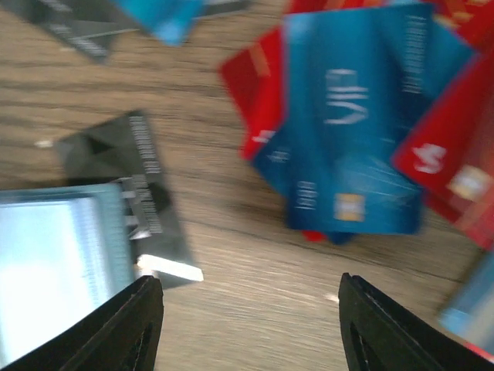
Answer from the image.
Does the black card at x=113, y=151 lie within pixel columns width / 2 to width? no
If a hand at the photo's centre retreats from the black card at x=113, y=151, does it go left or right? right
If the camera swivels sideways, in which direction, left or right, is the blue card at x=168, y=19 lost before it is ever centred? right
